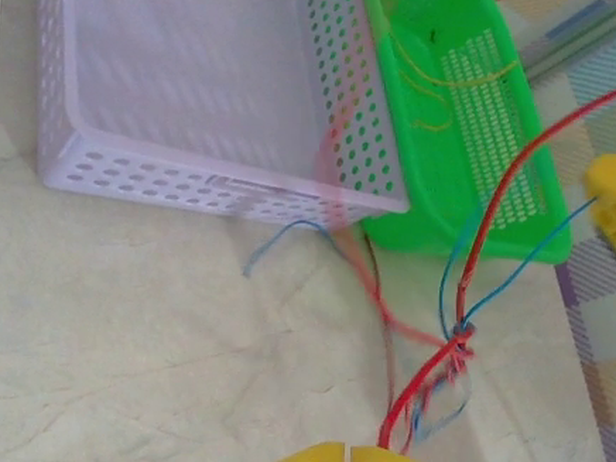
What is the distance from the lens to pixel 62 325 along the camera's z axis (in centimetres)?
31.2

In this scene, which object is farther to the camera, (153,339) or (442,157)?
(442,157)

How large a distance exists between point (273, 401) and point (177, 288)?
0.332 ft

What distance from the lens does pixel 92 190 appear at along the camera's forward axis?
1.121ft

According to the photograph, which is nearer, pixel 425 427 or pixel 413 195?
pixel 413 195

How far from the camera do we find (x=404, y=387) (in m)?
0.465

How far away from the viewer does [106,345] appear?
12.71 inches

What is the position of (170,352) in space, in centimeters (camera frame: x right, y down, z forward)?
(-8.5, 7.6, 34.6)

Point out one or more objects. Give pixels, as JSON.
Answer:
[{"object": "knot", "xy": [462, 335]}]

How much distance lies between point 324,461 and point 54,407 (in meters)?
0.258

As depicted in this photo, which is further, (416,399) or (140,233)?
(416,399)

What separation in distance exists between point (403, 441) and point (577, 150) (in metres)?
0.588

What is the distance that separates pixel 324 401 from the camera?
1.334ft

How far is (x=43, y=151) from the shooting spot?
32.7cm

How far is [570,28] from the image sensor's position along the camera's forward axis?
82.4 cm

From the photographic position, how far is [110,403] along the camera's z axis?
1.024 ft

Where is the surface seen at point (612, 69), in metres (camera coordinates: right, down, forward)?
(0.451, -0.239, 0.803)

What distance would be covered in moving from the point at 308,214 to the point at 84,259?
0.532ft
